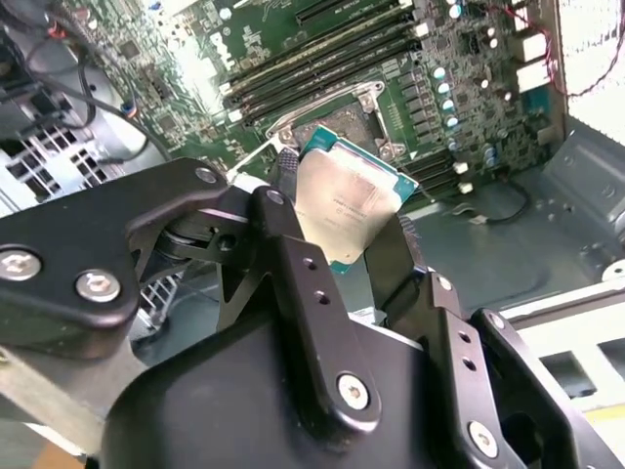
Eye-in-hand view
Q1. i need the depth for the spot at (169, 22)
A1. approx. 0.279 m

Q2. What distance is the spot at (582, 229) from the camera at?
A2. approx. 0.246 m

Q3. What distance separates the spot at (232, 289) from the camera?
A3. approx. 0.106 m

